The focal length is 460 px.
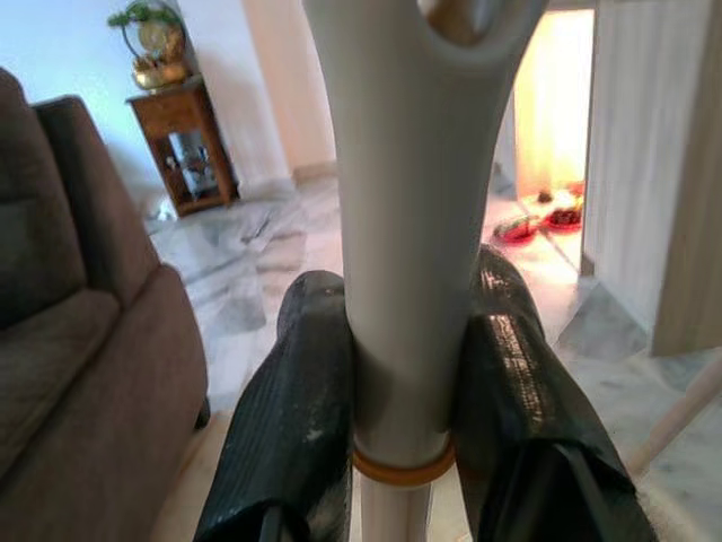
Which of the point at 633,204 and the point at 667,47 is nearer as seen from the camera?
the point at 667,47

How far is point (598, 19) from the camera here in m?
1.08

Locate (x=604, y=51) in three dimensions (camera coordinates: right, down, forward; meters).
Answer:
(0.558, -0.512, 1.070)

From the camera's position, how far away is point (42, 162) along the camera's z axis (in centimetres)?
78.0

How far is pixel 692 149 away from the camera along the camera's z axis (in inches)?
32.87

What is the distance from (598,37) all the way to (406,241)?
129.1 cm

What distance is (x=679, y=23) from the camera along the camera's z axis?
80.0 cm

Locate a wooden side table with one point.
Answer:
(181, 141)

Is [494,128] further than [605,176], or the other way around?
[605,176]

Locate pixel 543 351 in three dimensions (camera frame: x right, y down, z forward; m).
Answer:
(0.027, 0.012, 0.069)

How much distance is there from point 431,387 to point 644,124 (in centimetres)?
108.8

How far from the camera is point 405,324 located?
69 mm

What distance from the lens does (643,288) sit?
1066 millimetres

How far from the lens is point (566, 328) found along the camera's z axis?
1.24 meters

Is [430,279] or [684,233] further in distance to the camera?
[684,233]

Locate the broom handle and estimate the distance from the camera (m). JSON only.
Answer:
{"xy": [406, 227], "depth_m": 0.061}

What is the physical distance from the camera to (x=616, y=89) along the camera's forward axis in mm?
1040

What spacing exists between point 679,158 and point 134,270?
106.7 cm

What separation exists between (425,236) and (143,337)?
937 millimetres
